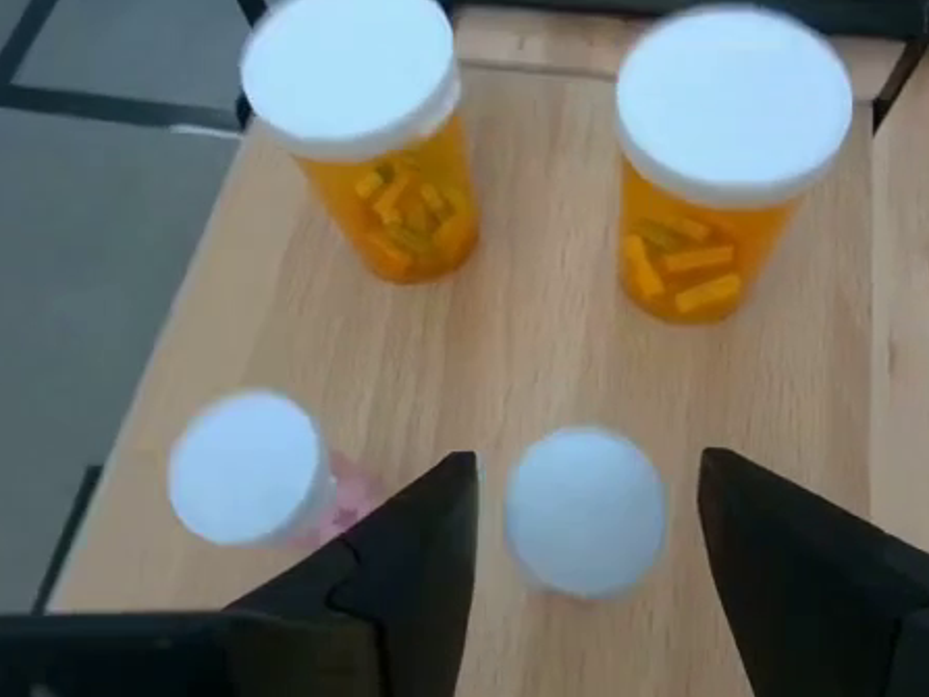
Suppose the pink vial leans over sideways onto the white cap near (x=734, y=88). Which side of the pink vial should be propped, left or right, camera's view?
right
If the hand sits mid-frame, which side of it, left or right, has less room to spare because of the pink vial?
left
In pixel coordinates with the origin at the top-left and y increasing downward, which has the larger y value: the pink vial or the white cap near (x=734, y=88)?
the pink vial
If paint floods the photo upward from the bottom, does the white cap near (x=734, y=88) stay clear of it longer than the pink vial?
yes
